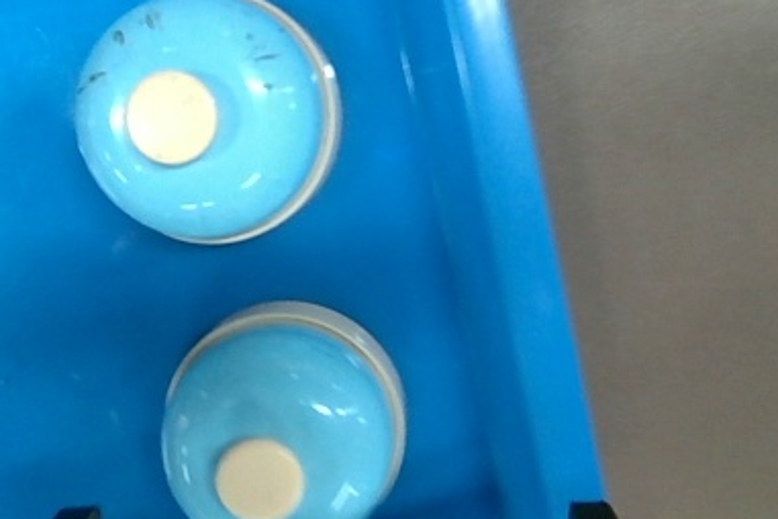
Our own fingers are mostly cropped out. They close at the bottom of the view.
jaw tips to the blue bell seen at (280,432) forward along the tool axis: 0.02 metres
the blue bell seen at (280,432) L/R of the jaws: left
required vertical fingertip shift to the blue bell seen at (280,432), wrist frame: up 0.01 metres
